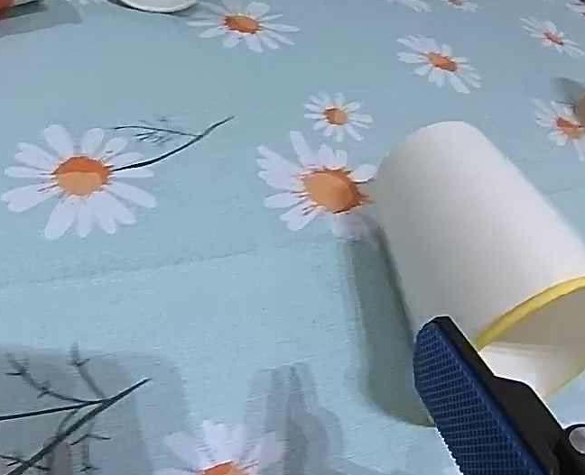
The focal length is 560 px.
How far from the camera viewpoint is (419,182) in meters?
0.184

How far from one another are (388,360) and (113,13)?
0.238 metres

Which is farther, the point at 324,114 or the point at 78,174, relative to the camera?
the point at 324,114

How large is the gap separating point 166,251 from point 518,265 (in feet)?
0.389

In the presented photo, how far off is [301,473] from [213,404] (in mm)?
35

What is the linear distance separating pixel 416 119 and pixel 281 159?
9.2 cm

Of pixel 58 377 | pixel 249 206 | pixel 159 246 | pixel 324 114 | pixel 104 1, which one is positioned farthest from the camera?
pixel 104 1

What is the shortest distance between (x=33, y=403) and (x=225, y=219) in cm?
10.0

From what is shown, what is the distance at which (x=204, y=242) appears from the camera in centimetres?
20.2

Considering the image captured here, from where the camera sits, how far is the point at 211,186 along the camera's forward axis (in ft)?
0.726

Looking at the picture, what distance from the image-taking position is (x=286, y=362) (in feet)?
0.591

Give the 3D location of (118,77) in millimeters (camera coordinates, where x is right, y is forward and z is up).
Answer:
(-83, 250, 77)

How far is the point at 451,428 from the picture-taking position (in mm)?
102

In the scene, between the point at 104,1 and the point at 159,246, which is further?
the point at 104,1

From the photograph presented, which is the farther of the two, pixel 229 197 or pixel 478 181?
pixel 229 197

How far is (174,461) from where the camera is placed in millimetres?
149

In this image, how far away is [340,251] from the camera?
217 mm

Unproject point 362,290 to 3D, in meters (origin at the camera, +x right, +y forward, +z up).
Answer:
(0.027, 0.208, -0.020)

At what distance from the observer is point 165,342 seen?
6.79 inches

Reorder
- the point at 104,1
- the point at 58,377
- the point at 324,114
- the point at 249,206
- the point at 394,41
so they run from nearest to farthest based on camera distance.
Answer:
1. the point at 58,377
2. the point at 249,206
3. the point at 324,114
4. the point at 104,1
5. the point at 394,41

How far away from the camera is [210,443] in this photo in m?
0.156

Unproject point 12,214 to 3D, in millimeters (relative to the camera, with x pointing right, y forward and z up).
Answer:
(-102, 185, 7)

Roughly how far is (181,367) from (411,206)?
9.0 cm
